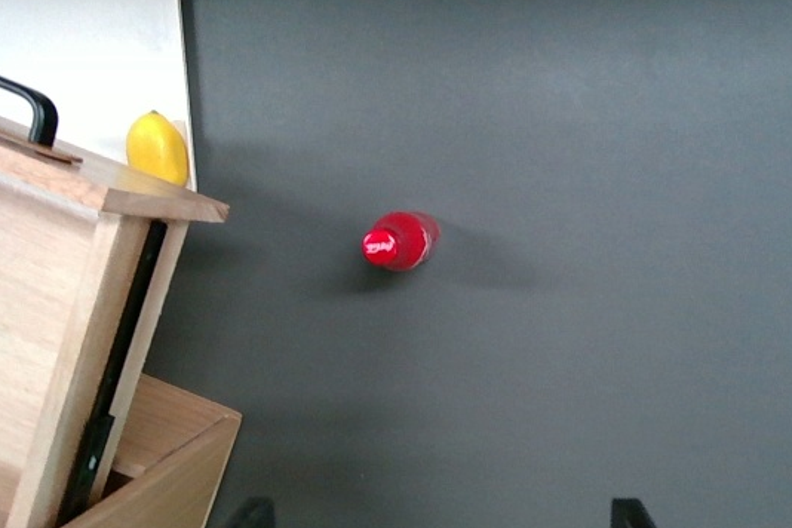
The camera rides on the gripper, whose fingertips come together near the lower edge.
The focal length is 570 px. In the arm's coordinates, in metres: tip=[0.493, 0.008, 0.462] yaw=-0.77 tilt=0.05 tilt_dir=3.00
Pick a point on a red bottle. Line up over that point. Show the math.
Red bottle: pixel (401, 239)
Going straight down, the gripper lands at: (482, 293)
Error right in the image ≈ -0.058 m
Error up in the image ≈ 0.065 m
Image right, in the arm's axes = (cos(yaw), sin(yaw)) = (cos(-0.77), sin(-0.77)) = (0.718, -0.696)
Image up, in the arm's axes = (-sin(yaw), cos(yaw)) = (0.696, 0.718)
Move = error right * image right + error up * image up = -0.058 * (0.718, -0.696) + 0.065 * (0.696, 0.718) = (0.004, 0.087) m
Goal = tip + move = (0.493, 0.008) + (0.004, 0.087) = (0.497, 0.095) m
Distance to move = sqrt(0.004^2 + 0.087^2) = 0.087 m
Already lined up (within 0.02 m)? 0.087 >= 0.02, so no
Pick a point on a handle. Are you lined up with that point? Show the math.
Handle: pixel (42, 134)
Going straight down, the gripper lands at: (482, 293)
Error right in the image ≈ -0.267 m
Error up in the image ≈ 0.138 m
Image right, in the arm's axes = (cos(yaw), sin(yaw)) = (cos(-0.77), sin(-0.77)) = (0.718, -0.696)
Image up, in the arm's axes = (-sin(yaw), cos(yaw)) = (0.696, 0.718)
Move = error right * image right + error up * image up = -0.267 * (0.718, -0.696) + 0.138 * (0.696, 0.718) = (-0.096, 0.285) m
Goal = tip + move = (0.493, 0.008) + (-0.096, 0.285) = (0.397, 0.293) m
Distance to move = sqrt((-0.096)^2 + 0.285^2) = 0.301 m
Lined up (within 0.02 m)? 0.301 >= 0.02, so no
